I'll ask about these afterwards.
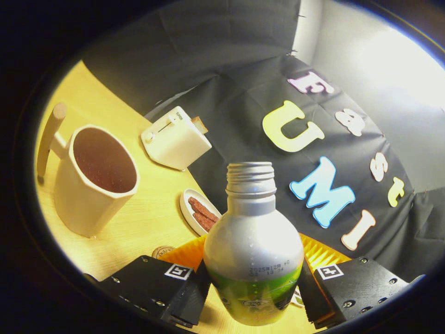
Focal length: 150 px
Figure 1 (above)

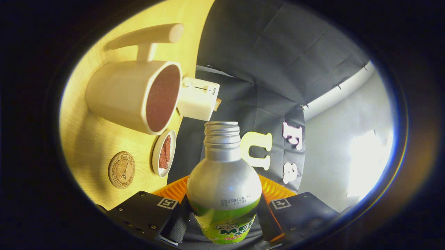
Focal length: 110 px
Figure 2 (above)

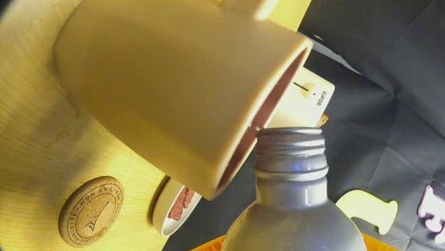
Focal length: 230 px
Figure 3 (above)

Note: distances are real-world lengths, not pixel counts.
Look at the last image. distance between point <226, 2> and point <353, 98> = 97 cm
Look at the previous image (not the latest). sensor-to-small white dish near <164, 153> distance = 37 cm
